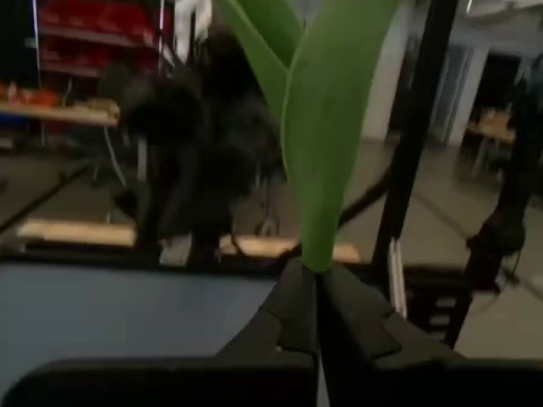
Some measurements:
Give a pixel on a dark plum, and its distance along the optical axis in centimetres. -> Not in view
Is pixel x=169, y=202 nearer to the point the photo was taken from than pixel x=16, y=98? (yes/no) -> Yes
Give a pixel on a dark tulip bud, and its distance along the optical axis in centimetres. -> Not found
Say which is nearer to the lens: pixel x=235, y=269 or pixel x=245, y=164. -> pixel x=245, y=164
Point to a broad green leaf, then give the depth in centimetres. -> x=316, y=238, 10.4 cm
